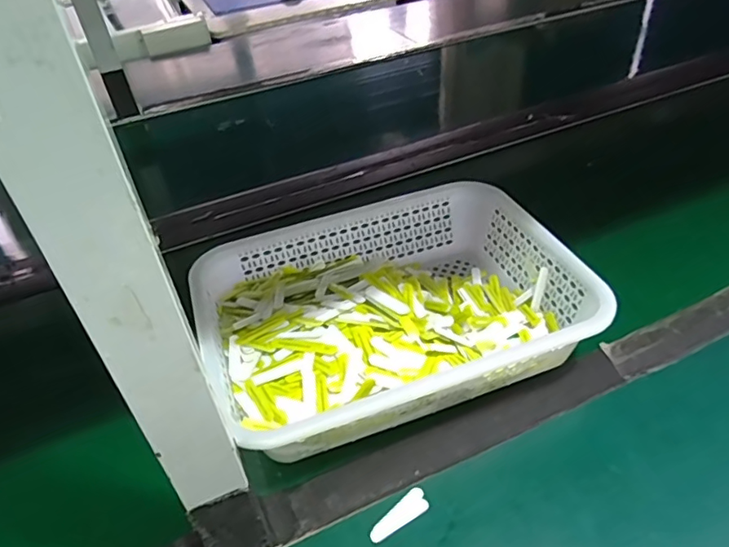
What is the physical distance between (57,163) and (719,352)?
560 mm

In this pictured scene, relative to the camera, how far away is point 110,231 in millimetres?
227

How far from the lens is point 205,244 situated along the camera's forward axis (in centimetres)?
73.6

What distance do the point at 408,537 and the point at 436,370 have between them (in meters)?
0.13

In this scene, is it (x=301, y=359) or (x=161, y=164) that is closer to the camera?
(x=301, y=359)

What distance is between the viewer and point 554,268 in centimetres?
54.7

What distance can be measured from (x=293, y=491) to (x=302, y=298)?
0.19 meters

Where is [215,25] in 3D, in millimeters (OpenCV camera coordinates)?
(-465, -774, 1715)

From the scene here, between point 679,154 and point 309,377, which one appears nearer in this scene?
point 309,377

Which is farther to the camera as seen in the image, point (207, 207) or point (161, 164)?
point (161, 164)

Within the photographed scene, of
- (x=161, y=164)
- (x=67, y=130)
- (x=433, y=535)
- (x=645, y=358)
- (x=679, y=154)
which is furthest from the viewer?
(x=679, y=154)

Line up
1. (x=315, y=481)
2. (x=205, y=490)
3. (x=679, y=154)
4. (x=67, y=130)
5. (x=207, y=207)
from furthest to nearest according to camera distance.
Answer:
(x=679, y=154) > (x=207, y=207) > (x=315, y=481) > (x=205, y=490) > (x=67, y=130)

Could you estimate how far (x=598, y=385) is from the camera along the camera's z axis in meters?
0.51

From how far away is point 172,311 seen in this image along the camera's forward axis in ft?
0.86

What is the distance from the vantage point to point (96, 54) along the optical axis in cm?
100.1

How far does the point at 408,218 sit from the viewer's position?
0.65 m

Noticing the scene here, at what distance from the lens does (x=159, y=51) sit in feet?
4.86

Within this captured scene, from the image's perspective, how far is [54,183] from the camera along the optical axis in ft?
0.69

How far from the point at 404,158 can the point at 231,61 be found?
0.92 m

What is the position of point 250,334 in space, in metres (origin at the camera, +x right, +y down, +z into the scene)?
(-0.109, 0.059, 0.526)

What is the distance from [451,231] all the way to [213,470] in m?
0.42

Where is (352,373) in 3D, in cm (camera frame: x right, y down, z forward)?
(-1.0, 8.5, 46.4)

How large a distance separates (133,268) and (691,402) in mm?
477
